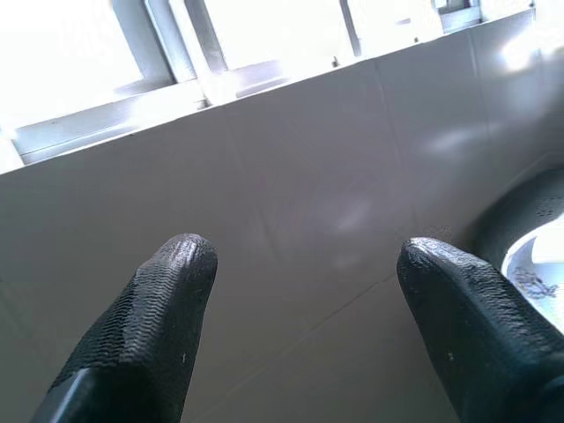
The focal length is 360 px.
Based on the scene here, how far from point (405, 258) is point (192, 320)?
0.186 ft

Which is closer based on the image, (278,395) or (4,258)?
(4,258)

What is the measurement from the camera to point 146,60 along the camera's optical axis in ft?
1.164

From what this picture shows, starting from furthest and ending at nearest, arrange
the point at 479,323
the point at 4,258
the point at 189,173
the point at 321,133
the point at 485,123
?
1. the point at 485,123
2. the point at 321,133
3. the point at 189,173
4. the point at 4,258
5. the point at 479,323

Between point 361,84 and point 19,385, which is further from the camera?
point 361,84

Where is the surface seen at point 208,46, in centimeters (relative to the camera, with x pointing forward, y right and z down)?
(35.2, -7.6, -16.5)

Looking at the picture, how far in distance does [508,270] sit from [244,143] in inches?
10.65

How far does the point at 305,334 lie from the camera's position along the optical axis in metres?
0.359

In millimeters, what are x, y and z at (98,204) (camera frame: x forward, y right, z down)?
(250, -131, -5)

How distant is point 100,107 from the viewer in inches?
12.56

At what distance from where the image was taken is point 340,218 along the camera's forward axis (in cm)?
37.0

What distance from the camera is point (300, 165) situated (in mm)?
336

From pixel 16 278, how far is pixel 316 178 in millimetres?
249

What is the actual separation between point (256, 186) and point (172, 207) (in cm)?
7.4

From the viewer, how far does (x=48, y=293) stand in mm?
240

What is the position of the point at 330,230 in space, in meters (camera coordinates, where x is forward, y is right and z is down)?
(0.364, 0.046, 0.018)

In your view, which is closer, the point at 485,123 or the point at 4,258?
the point at 4,258

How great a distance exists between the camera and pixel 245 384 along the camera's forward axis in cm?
32.7

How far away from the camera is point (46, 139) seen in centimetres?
29.7

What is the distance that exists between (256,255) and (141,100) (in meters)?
0.183

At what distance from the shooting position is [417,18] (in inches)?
20.85

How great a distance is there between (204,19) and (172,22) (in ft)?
0.104

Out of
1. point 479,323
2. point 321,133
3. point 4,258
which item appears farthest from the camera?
point 321,133
